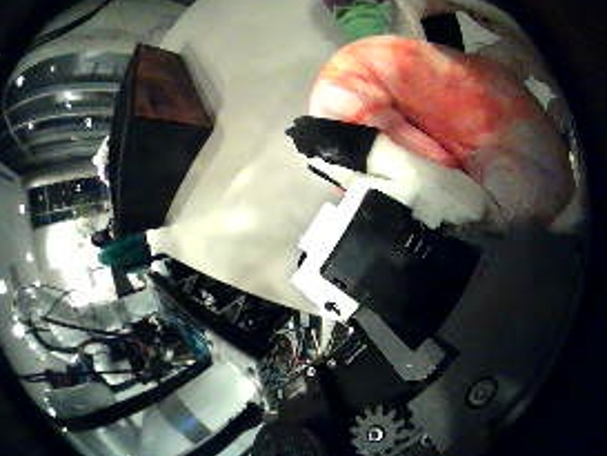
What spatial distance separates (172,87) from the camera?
0.566 ft

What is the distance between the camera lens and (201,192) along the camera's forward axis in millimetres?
271

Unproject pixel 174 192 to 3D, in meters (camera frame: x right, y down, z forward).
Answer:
(-0.295, -0.080, 0.310)

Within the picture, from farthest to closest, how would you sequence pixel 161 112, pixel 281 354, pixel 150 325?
1. pixel 281 354
2. pixel 150 325
3. pixel 161 112

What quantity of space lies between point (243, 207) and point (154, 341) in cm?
72.2

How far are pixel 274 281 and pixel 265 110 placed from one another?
0.766 feet

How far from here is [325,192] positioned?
0.173 metres

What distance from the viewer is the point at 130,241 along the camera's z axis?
1353mm

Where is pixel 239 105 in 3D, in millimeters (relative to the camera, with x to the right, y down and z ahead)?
(-90, -179, 195)

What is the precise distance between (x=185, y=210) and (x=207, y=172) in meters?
0.125

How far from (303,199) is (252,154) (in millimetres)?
96

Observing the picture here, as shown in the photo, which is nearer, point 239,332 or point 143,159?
point 143,159

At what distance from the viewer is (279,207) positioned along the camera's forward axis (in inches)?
7.96

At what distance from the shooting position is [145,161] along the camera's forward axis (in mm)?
181

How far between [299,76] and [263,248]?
226 mm

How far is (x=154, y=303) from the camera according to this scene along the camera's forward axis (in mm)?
414

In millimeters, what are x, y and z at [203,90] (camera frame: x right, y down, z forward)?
(-184, -265, 220)

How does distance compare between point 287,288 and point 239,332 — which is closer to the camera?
point 287,288

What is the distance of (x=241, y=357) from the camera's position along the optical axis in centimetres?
21.9

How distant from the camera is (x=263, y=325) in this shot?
1.986 ft

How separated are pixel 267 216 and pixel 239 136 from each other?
4.91 inches

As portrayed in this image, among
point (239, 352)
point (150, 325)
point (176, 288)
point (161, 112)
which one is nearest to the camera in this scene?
point (161, 112)

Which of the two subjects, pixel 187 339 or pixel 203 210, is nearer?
pixel 203 210
